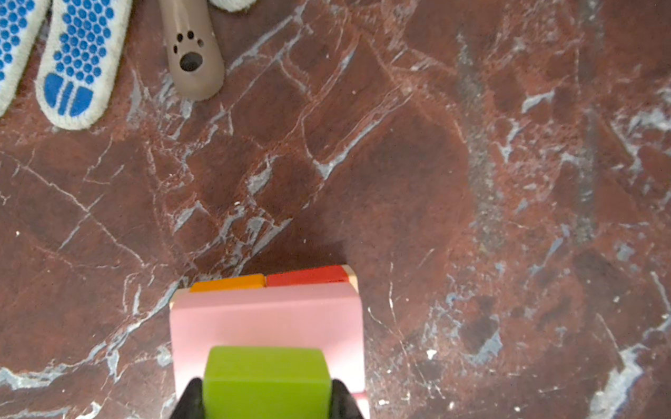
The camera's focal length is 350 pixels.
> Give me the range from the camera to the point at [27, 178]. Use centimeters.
roughly 12.7 cm
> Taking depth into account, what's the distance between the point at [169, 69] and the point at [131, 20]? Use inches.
roughly 1.0 in
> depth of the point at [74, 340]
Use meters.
roughly 0.139 m
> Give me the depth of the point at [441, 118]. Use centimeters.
roughly 16.1 cm
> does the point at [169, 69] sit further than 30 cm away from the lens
no
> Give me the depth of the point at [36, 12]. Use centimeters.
roughly 11.6 cm
